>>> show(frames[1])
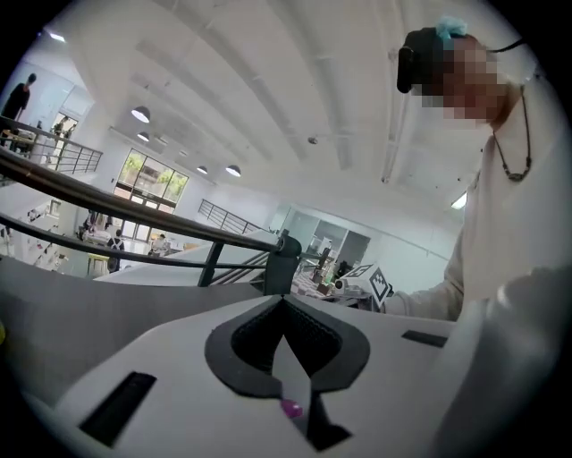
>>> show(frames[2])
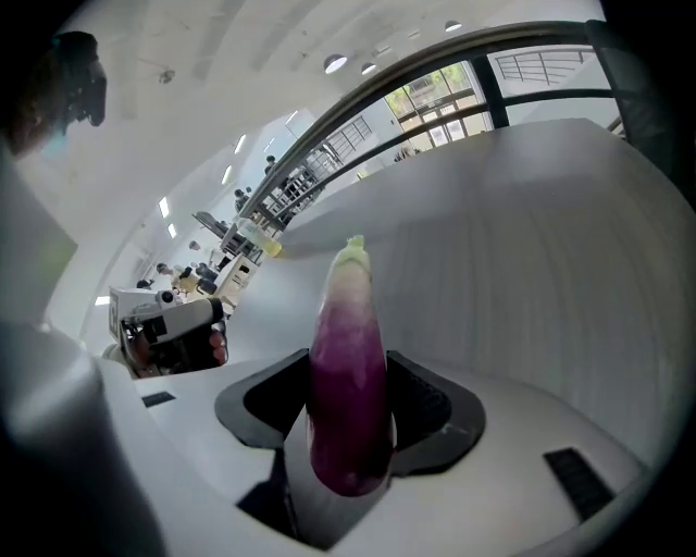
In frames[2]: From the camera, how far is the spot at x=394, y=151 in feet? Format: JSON {"value_ft": 17.9}
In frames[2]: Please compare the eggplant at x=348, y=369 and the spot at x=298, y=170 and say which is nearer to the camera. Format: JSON {"value": "eggplant at x=348, y=369"}
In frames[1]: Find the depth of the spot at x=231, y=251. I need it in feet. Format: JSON {"value_ft": 8.1}
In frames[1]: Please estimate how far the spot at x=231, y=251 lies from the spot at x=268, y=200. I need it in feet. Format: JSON {"value_ft": 8.9}
